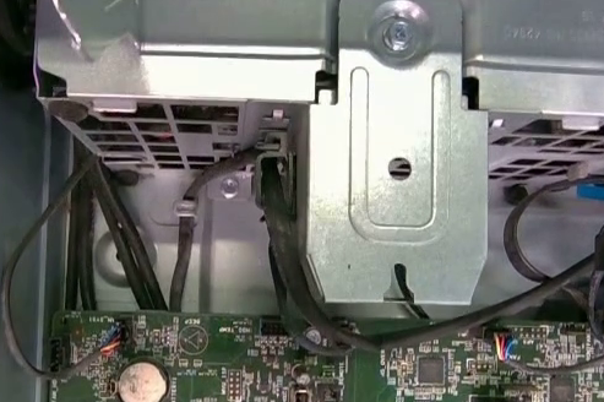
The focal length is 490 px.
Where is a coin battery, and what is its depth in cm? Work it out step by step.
Location: (141, 386)
Endpoints: (122, 371), (160, 400)
Size in the image = √((160 - 122)² + (400 - 371)²) = 48 px
True size ≈ 2.0 cm
Distance from the camera = focal length × true size / size in the image = 490 × 2.0 / 48 = 20.4 cm
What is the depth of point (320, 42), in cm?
12.9
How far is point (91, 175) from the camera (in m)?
0.210
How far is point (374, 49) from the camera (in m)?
0.129
